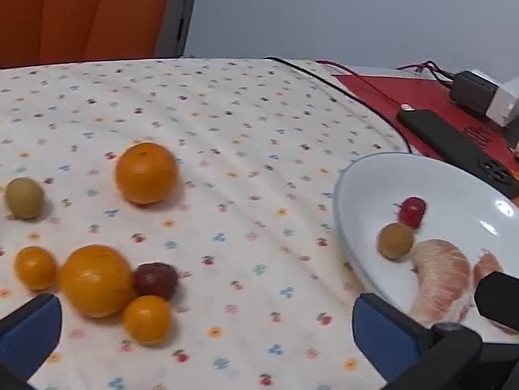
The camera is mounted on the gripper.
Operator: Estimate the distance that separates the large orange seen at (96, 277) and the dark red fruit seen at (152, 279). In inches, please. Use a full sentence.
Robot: As the crow flies, the large orange seen at (96, 277) to the dark red fruit seen at (152, 279) is 1.3 in.
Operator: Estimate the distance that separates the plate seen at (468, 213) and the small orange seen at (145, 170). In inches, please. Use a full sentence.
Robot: As the crow flies, the plate seen at (468, 213) to the small orange seen at (145, 170) is 10.9 in.
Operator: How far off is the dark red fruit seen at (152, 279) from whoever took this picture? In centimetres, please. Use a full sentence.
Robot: The depth of the dark red fruit seen at (152, 279) is 25.4 cm.
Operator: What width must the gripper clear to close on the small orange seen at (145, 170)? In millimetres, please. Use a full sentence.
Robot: Side to side, the width of the small orange seen at (145, 170) is about 42 mm.
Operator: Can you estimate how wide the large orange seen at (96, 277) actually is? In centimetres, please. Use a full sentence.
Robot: Edge to edge, the large orange seen at (96, 277) spans 3.9 cm.
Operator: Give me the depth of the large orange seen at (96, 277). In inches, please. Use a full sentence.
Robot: The large orange seen at (96, 277) appears at a camera distance of 9.2 in.
